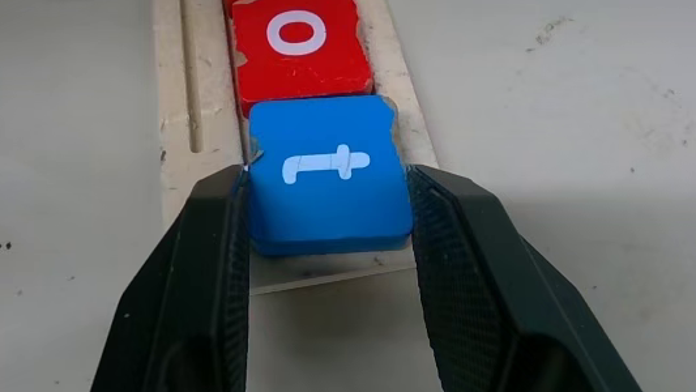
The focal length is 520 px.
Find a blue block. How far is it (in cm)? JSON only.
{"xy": [334, 200], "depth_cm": 9.3}
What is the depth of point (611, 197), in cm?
11.1
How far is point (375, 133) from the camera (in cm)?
9.9
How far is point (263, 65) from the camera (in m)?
0.114
